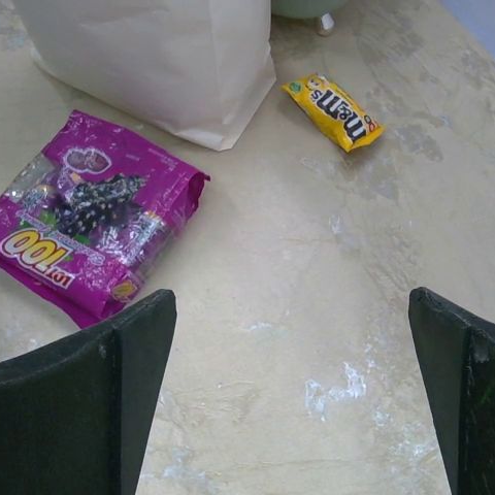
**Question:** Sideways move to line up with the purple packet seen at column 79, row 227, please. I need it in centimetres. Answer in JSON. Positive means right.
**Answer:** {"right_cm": -17.9}

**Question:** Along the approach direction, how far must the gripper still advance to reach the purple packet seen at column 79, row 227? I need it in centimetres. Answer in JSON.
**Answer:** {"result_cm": 14.8}

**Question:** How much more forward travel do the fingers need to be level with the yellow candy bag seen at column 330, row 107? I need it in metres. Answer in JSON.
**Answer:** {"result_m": 0.329}

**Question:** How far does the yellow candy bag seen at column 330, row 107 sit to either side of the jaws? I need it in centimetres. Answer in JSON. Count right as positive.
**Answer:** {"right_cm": 4.2}

